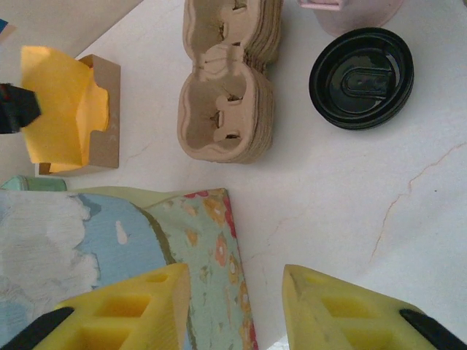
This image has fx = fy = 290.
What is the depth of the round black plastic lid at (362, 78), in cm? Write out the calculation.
Real size ≈ 9.0 cm
Edges: (309, 78), (413, 78)
Size in the image = 413 − 309 = 104 px
Depth = focal length × real size ÷ size in the image = 290 × 9.0 ÷ 104 = 25.1 cm
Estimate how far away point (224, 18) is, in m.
0.35
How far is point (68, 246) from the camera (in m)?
0.20
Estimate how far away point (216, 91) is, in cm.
34.3
